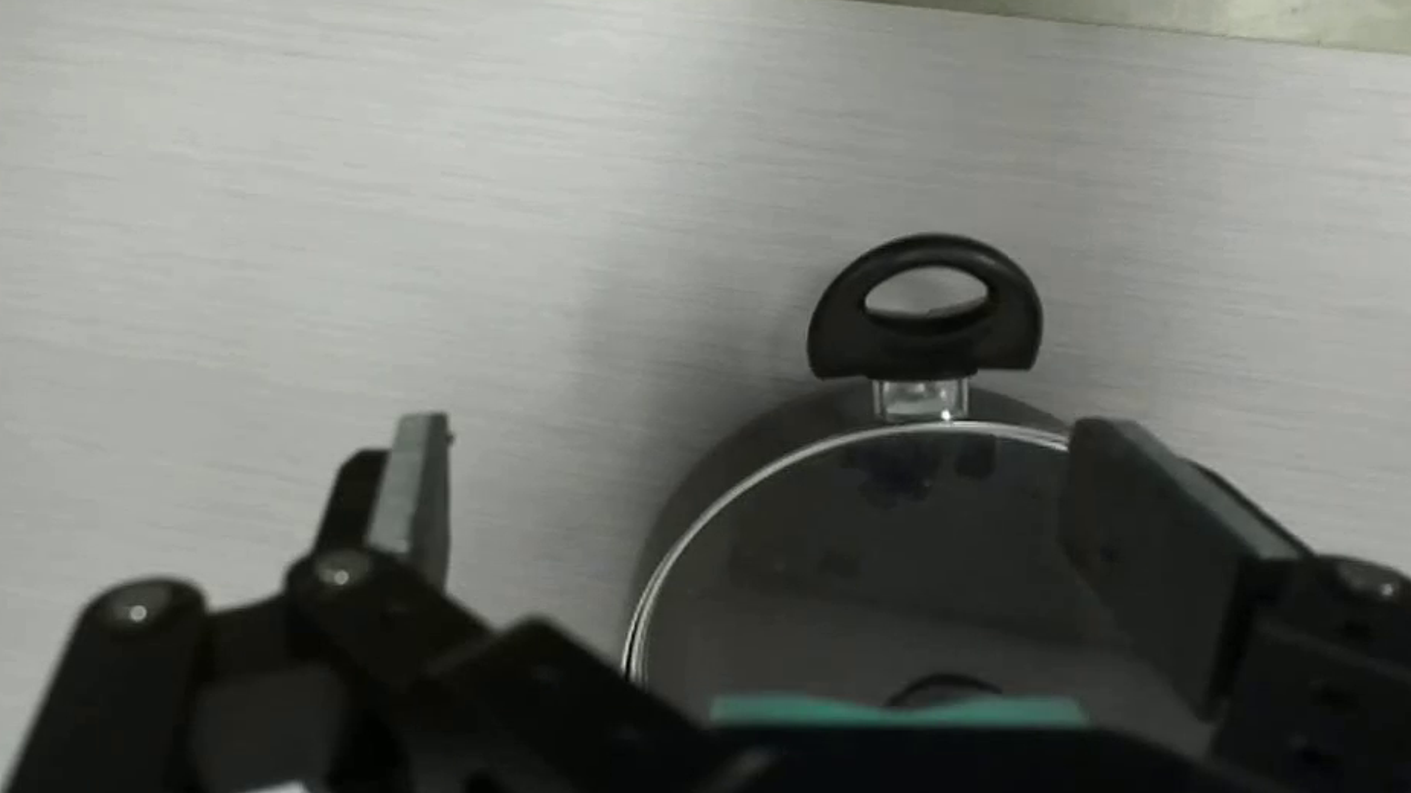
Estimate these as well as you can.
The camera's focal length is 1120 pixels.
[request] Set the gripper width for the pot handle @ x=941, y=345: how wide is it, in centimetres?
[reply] 5.5 cm
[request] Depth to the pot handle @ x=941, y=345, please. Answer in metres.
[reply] 0.427 m
